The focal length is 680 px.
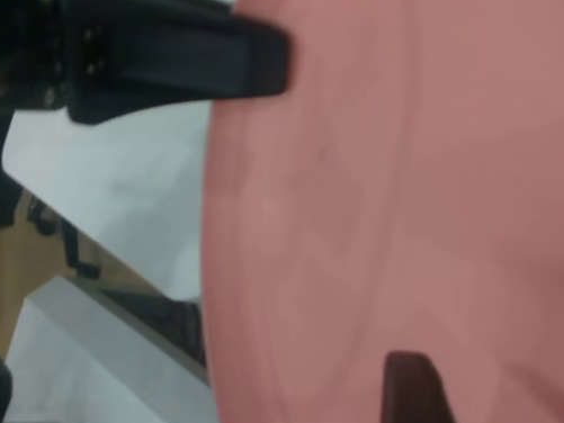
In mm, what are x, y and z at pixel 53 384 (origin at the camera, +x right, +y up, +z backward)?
(-454, -344, -1351)

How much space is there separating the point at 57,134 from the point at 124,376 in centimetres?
65.5

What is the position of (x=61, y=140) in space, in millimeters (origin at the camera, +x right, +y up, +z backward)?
(-219, 71, -680)

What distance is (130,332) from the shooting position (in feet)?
4.322

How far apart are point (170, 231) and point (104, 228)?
0.099m

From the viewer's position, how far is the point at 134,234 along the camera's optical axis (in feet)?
1.825

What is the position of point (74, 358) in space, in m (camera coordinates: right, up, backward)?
(-0.400, -0.285, -1.314)

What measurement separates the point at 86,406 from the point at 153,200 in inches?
33.50

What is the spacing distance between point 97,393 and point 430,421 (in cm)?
124.4

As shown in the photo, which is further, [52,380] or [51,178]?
[52,380]

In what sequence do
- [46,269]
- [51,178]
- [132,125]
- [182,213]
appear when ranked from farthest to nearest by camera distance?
1. [46,269]
2. [51,178]
3. [132,125]
4. [182,213]

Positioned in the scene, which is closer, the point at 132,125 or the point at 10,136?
the point at 132,125

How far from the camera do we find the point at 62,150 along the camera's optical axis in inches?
26.60

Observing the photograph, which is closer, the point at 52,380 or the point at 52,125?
the point at 52,125

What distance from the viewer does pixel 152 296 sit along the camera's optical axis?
1.572 meters

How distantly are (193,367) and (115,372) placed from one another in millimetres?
140

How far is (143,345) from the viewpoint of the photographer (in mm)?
1289

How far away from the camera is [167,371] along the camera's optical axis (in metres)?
1.237

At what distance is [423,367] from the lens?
11.5 cm

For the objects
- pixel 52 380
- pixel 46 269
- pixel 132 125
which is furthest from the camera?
pixel 46 269

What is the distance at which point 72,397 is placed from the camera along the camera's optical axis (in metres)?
1.299

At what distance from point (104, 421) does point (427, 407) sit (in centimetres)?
122.1

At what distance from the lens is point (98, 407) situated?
123.9 centimetres
